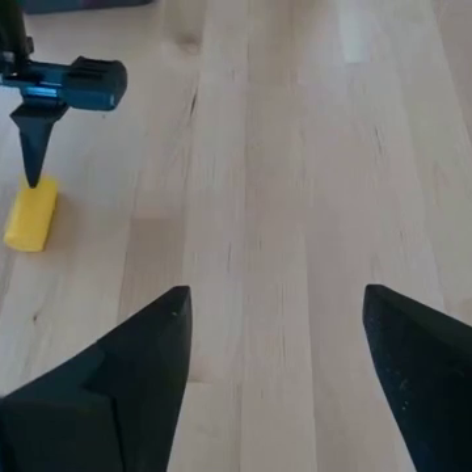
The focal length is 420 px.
How long is the smooth yellow block at (x=29, y=218) from one end to the other? Tell me briefly.
I'd guess 6.1 centimeters.

